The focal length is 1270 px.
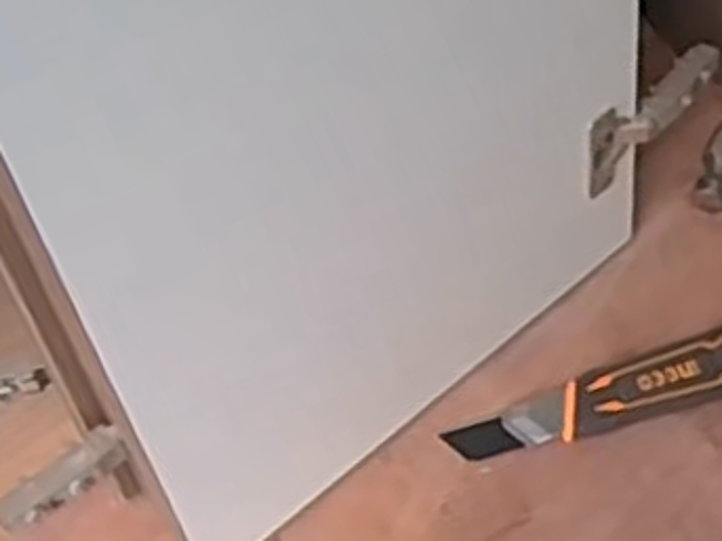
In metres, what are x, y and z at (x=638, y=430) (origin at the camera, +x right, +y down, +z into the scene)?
(0.163, 0.094, 0.751)

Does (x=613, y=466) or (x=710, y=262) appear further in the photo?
(x=710, y=262)

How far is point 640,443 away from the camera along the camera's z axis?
2.455 ft

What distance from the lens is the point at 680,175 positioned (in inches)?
33.28

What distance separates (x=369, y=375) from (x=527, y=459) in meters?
0.103

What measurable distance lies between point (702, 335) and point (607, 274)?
7.4cm

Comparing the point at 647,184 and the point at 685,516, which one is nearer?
the point at 685,516

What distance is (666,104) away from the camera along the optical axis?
0.743m

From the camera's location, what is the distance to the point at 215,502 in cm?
70.5

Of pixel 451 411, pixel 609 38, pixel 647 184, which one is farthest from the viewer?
pixel 647 184

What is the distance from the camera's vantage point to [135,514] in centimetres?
71.8

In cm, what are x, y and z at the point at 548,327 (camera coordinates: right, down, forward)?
(11.5, 3.5, 78.3)

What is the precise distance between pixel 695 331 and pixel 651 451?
8.7 centimetres

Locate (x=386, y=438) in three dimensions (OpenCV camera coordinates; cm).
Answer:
(1.5, 9.9, 74.8)

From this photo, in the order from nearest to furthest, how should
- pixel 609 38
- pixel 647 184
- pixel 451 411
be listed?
1. pixel 609 38
2. pixel 451 411
3. pixel 647 184

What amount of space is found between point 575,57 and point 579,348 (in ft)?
0.606

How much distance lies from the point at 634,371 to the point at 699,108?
21.7 centimetres

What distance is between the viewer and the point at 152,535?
71.3 centimetres

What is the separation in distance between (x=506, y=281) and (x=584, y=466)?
0.116 m

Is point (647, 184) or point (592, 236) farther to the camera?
point (647, 184)

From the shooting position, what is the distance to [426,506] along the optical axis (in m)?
0.725

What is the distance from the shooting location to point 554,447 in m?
0.738

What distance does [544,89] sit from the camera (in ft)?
2.312
